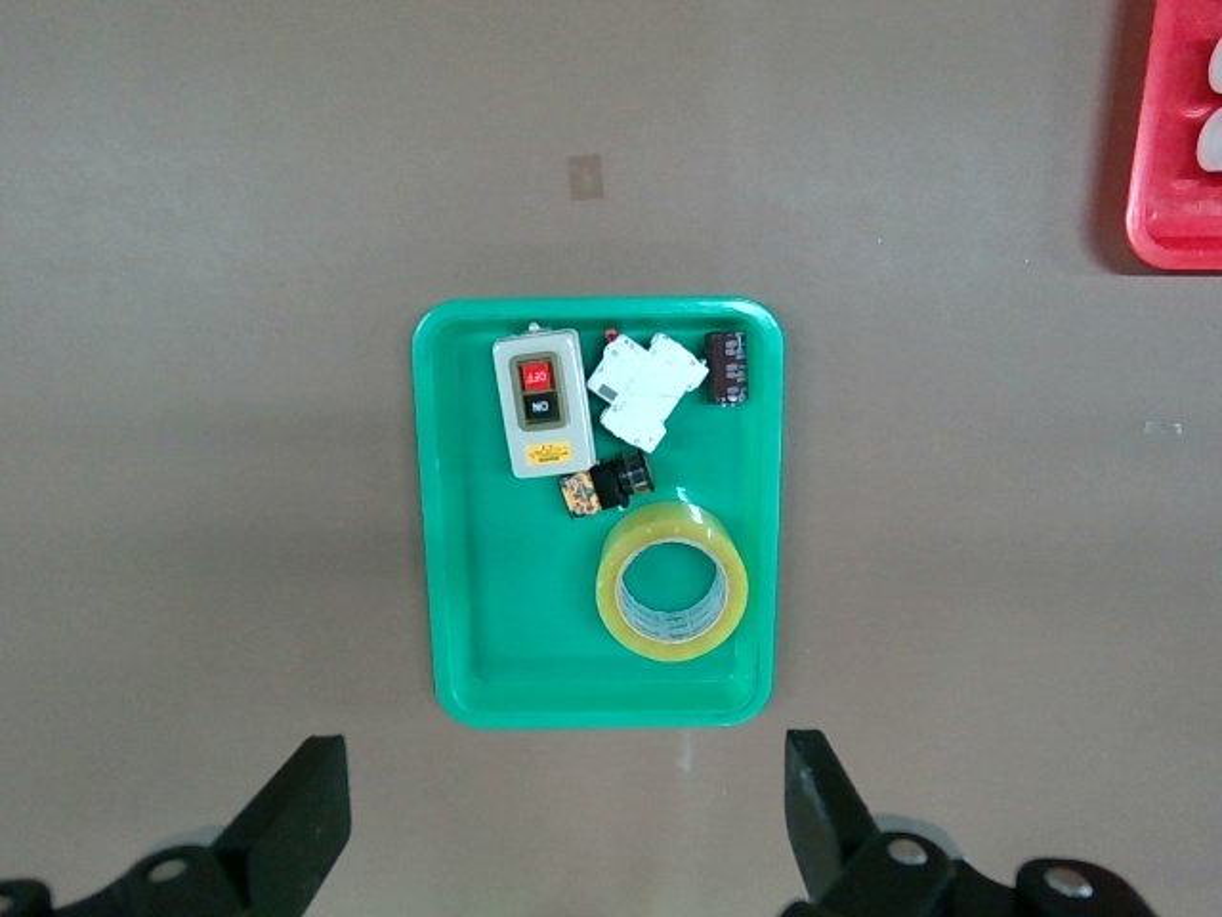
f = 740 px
If an object at the centre and the red tray at x=1173, y=220 were listed from right to left, would the red tray at x=1173, y=220 be listed after or before the centre object?
(A) before
(B) after
(A)
Suppose the picture is rotated 270 degrees counterclockwise. Is the red tray at x=1173, y=220 then in the top or bottom half?
(A) top
(B) bottom
(B)
Suppose the right arm holds the green tray at x=527, y=658 and the left arm holds the yellow tape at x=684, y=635, each across its width. Which arm has its fingers farther apart, right arm or left arm?
(A) right arm
(B) left arm
(A)
